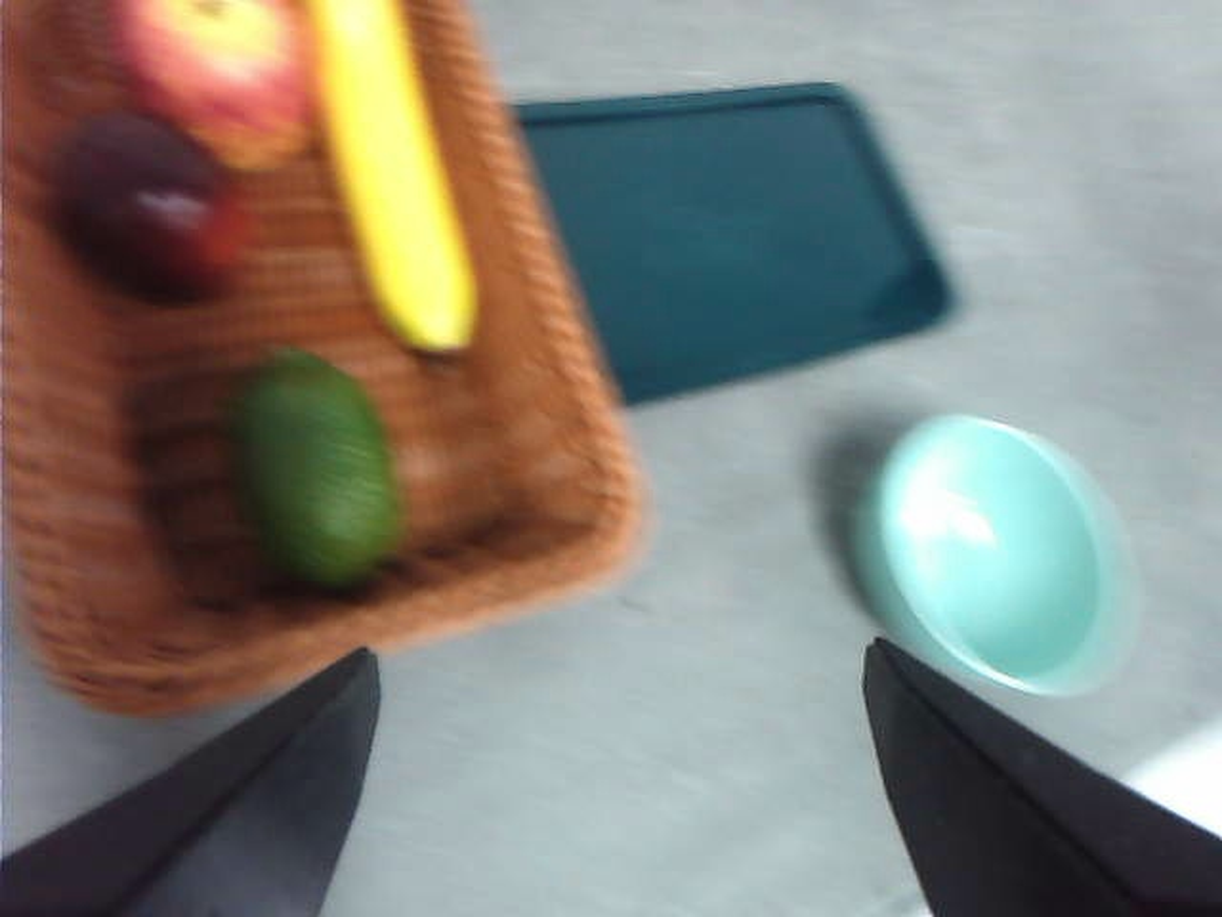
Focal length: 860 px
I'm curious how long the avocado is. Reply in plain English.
I'd put the avocado at 0.087 m.
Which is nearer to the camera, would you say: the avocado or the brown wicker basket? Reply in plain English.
The avocado is closest.
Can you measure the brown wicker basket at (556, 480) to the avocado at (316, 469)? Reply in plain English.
Around 0.094 m, point to point.
